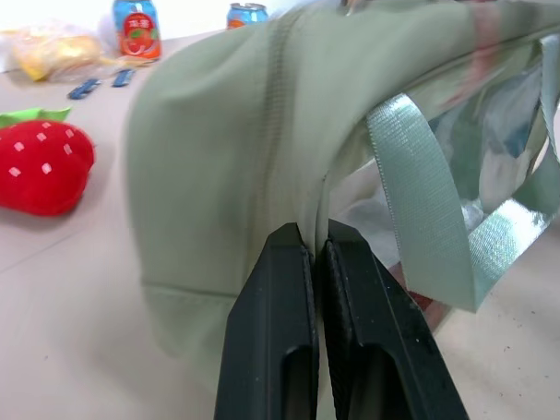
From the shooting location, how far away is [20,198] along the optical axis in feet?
0.86

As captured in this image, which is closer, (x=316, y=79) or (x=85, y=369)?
(x=316, y=79)

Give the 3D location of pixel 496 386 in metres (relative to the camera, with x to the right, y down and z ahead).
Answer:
(0.111, 0.091, 0.185)

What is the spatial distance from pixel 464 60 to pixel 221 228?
8.9 cm

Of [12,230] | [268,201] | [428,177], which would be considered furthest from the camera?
[12,230]

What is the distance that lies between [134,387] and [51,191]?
0.17 m

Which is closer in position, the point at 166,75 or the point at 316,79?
the point at 316,79

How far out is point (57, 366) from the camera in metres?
0.18

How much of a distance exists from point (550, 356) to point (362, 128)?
0.658 feet

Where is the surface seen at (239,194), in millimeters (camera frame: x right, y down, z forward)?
(-13, -5, 119)

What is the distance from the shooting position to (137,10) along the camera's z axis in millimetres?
565

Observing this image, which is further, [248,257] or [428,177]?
[248,257]

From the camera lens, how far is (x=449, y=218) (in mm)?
98

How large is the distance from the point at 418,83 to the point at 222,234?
75mm

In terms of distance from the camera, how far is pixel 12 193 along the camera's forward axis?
0.862 feet

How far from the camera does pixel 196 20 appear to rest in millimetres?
781

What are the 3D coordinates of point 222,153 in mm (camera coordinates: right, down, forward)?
(-18, -18, 118)

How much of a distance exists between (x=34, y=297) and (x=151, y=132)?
0.16m

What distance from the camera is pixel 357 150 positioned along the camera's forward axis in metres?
0.09

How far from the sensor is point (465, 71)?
10.6cm

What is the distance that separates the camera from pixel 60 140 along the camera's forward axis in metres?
0.29

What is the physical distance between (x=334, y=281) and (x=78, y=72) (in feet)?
1.89

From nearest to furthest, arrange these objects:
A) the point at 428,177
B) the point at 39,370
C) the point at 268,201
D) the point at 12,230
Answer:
the point at 428,177
the point at 268,201
the point at 39,370
the point at 12,230
